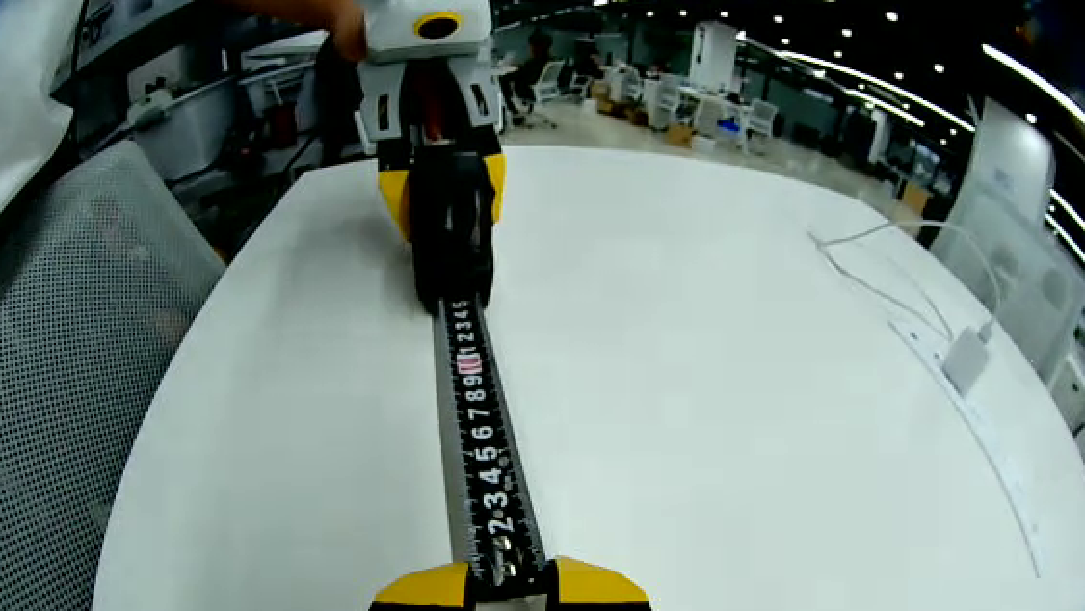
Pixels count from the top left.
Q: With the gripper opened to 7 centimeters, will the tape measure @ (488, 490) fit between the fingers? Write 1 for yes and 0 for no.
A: 1
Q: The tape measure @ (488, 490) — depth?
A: 14.3 centimeters
